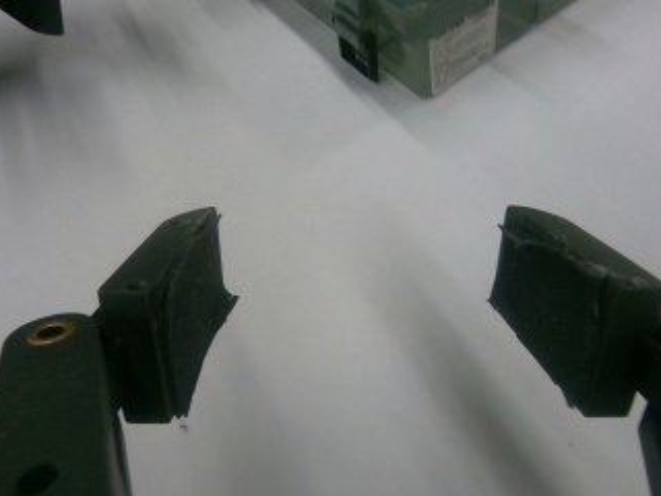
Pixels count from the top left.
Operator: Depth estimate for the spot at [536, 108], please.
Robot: Estimated at 18 centimeters.
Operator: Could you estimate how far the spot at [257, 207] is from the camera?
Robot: About 19 centimeters from the camera.
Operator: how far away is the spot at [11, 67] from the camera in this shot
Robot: About 31 centimeters from the camera.
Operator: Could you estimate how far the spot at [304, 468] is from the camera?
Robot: The depth is 14 centimeters.
